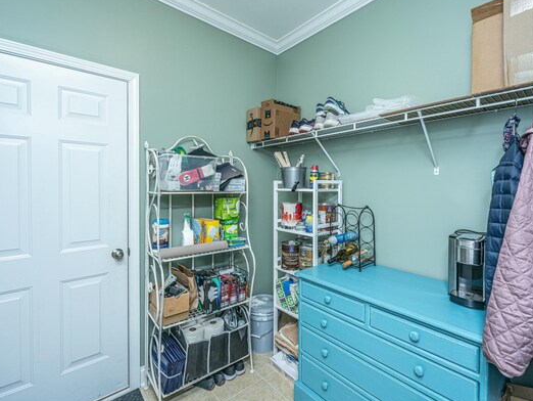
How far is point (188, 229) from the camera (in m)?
1.96
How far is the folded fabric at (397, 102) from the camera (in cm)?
161.0
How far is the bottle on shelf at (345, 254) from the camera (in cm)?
196.2
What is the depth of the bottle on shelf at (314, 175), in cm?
208.9
